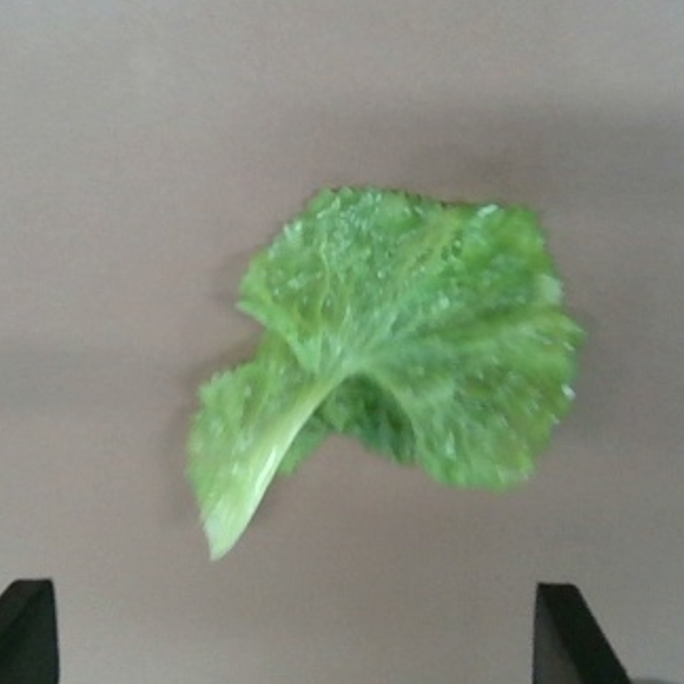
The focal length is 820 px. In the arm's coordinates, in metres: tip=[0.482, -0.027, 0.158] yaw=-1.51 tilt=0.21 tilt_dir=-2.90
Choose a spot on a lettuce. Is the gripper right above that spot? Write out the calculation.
Lettuce: at (421, 338)
Spot straight below the gripper: (303, 368)
Gap right in the image ≈ 0.045 m
Gap up in the image ≈ 0.011 m
Image right, in the arm's axes = (cos(yaw), sin(yaw)) = (cos(-1.51), sin(-1.51)) = (0.061, -0.998)
Image up, in the arm's axes = (-sin(yaw), cos(yaw)) = (0.998, 0.061)
Move = gap right · image right + gap up · image up = 0.045 · (0.061, -0.998) + 0.011 · (0.998, 0.061) = (0.014, -0.044) m
Goal = tip + move = (0.482, -0.027) + (0.014, -0.044) = (0.496, -0.071) m
Length of the move = √(0.014² + (-0.044)²) = 0.046 m
Lined up (within 0.02 m)? 0.046 ≥ 0.02, so no
